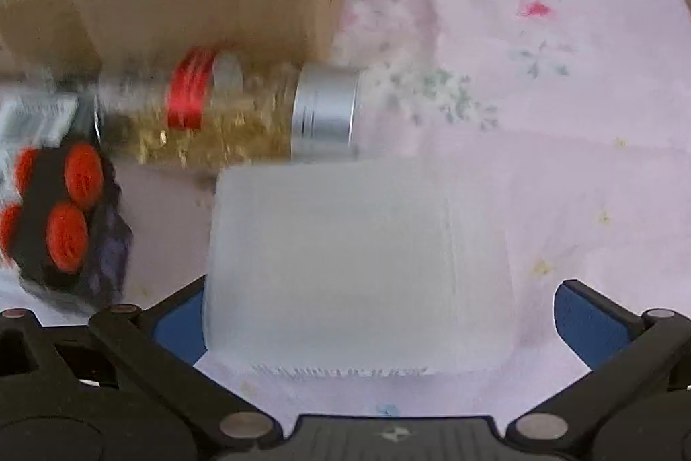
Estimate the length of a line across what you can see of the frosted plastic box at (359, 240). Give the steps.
Physical size: about 5.4 cm
Endpoints: (358, 160), (362, 376)
Apparent size = sqrt((362 - 358)^2 + (376 - 160)^2) = 216 px
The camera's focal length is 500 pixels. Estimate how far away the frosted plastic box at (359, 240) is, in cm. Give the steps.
Depth = focal length * physical size / apparent size = 500 * 5.4 / 216 = 12.5 cm
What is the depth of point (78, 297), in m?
0.128
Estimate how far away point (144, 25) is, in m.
0.166
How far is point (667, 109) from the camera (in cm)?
21.8
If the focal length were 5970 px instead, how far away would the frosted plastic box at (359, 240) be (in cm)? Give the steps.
Depth = focal length * physical size / apparent size = 5970 * 5.4 / 216 = 149.3 cm
